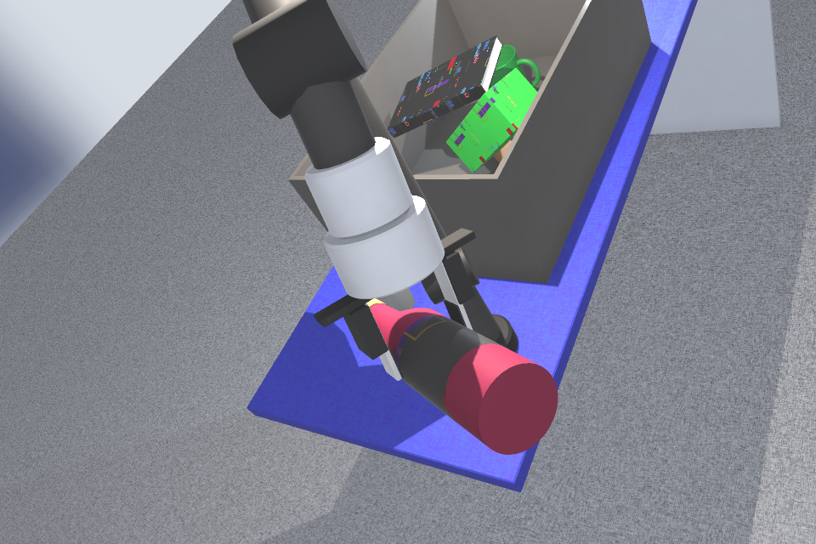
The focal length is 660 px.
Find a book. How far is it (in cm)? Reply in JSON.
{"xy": [446, 87], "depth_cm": 114.3}
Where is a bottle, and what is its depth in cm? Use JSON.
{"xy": [470, 377], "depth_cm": 41.3}
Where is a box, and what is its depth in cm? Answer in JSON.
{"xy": [492, 121], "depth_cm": 106.0}
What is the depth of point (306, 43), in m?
0.392
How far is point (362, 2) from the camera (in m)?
4.659
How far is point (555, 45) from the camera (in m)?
1.378
